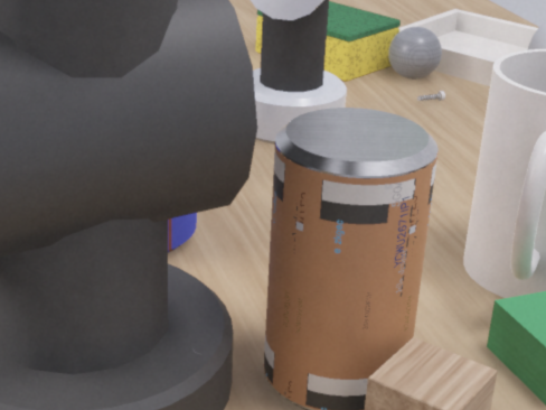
What's the distance from my viewpoint to the can located at <345, 252>? Report lengths in centimeters. Answer in a sentence.
Looking through the camera, the can located at <345, 252> is about 40.6 centimeters away.
Depth estimate for point <434, 220>, please. Report lengths in centimeters. Answer in a sentence.
The z-distance from the camera to point <434, 220> is 62.3 centimeters.
Say the depth of point <373, 215>. Report lengths in centimeters. Answer in a sentence.
The camera is separated from point <373, 215> by 39.9 centimeters.
Is point <471, 89> located more distant from the camera compared to point <26, 104>?
yes
is point <419, 54> nearer to camera compared to point <93, 266>
no
Point <434, 220> and the can located at <345, 252>: distance? Report lengths in centimeters. Answer in a sentence.
The direct distance between point <434, 220> and the can located at <345, 252> works out to 22.8 centimeters.
Point <93, 266> is how far from point <26, 104>? Report lengths in centimeters. Answer in a sentence.
The estimated distance from point <93, 266> to point <26, 104> is 7.8 centimeters.
